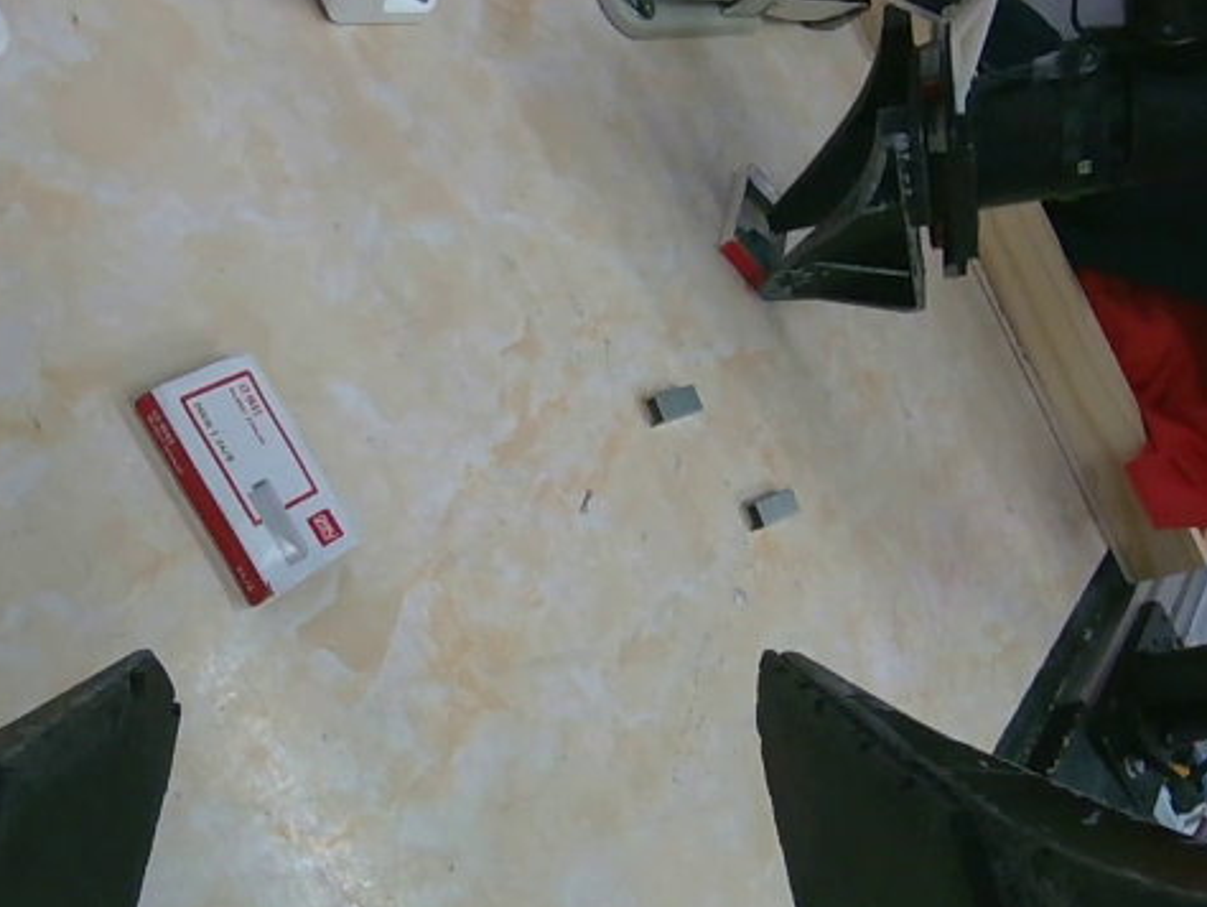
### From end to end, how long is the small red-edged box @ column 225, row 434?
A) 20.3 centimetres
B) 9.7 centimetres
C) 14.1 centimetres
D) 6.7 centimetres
D) 6.7 centimetres

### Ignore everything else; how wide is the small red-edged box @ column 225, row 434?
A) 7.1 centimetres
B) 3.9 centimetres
B) 3.9 centimetres

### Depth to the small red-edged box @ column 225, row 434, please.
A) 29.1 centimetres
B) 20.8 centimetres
A) 29.1 centimetres

